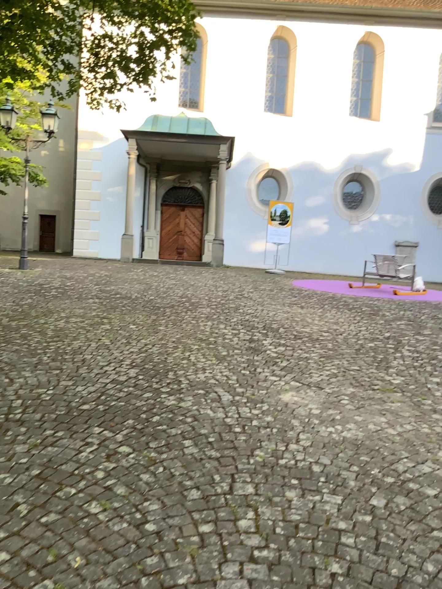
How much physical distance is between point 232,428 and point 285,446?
15.6 inches

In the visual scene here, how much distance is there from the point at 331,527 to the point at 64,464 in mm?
1397

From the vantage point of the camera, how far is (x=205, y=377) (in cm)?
430

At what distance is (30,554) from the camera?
6.19ft

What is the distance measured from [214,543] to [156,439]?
1.03 m

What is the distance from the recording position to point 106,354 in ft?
15.6

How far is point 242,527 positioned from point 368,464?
995mm

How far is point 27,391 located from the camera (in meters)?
3.66

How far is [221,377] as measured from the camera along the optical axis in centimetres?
435

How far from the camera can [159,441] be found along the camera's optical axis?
2943mm

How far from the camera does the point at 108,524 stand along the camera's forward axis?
210 cm

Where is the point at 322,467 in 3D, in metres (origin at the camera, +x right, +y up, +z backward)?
(0.57, -1.00, -2.74)

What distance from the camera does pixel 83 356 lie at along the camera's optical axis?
4.62 metres

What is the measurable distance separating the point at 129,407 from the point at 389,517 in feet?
6.19

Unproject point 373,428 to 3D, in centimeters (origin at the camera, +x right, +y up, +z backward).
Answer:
(105, -96, -335)

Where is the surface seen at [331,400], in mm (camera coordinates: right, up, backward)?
(894, -902, -3920)

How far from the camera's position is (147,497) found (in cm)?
233
